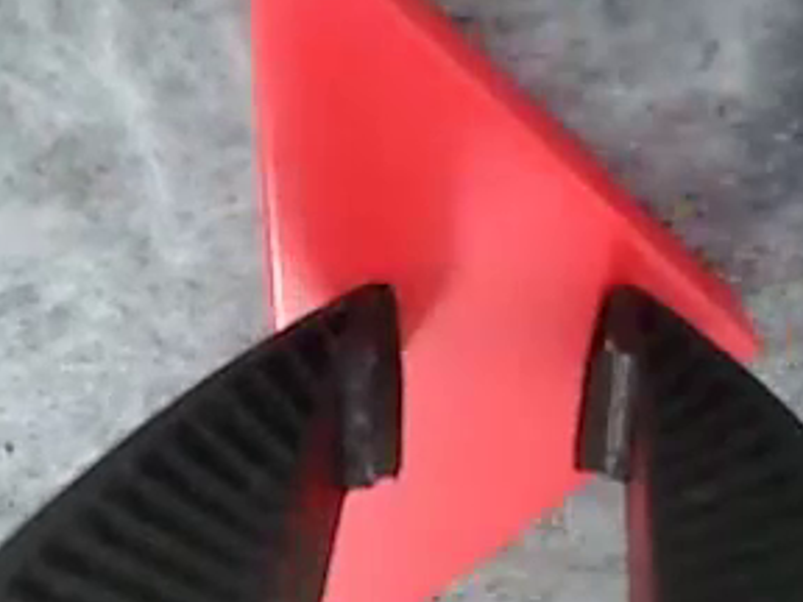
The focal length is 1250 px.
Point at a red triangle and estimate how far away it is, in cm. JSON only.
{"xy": [414, 171], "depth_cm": 11.8}
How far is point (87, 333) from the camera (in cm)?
13.5
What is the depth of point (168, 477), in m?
0.097
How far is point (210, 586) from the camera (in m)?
0.088
